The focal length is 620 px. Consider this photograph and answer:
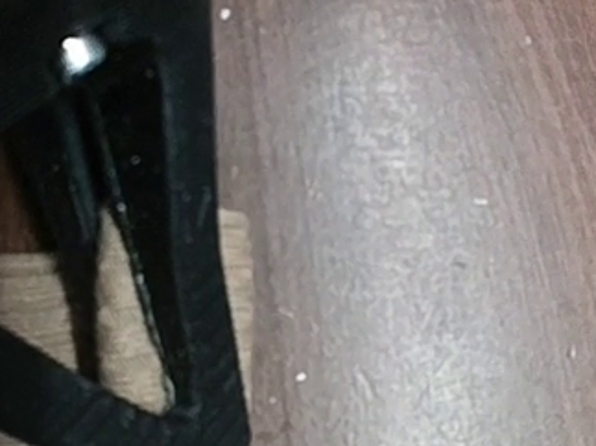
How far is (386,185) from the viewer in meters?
0.119

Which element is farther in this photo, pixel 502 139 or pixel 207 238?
pixel 502 139

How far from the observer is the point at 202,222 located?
0.256 ft

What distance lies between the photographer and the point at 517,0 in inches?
5.35

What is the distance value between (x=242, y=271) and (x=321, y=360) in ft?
0.070

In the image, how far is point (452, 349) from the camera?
4.50 inches

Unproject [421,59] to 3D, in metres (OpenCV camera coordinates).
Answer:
(0.027, -0.034, 0.127)

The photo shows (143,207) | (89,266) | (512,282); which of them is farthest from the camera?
(512,282)

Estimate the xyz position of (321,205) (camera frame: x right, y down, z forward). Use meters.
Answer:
(0.004, -0.003, 0.116)

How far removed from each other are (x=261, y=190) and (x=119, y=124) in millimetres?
43

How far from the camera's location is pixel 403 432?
109 millimetres

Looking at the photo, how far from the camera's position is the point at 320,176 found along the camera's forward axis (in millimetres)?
118

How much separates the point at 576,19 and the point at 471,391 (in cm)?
9.2

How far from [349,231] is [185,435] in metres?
0.052

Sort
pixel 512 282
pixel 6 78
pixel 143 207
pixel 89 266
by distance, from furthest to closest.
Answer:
pixel 512 282 → pixel 89 266 → pixel 143 207 → pixel 6 78

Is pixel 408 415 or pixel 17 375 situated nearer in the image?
pixel 17 375

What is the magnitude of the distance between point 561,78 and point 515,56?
0.012m

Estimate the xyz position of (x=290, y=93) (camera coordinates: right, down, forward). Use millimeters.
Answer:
(-1, -26, 121)

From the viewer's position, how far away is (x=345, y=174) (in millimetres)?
119

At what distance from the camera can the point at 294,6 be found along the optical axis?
0.412ft

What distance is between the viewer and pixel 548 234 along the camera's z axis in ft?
0.404

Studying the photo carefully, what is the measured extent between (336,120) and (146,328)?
0.058 metres

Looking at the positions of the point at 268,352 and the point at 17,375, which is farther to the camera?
the point at 268,352
